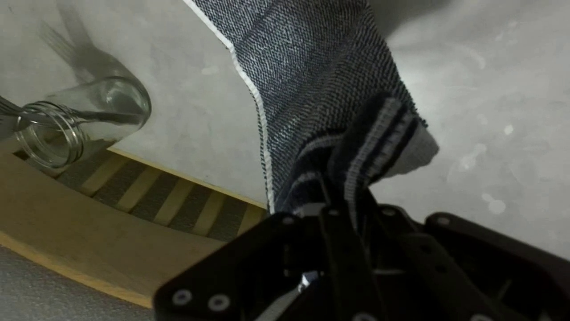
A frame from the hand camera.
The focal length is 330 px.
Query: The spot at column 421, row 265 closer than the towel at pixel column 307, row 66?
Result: Yep.
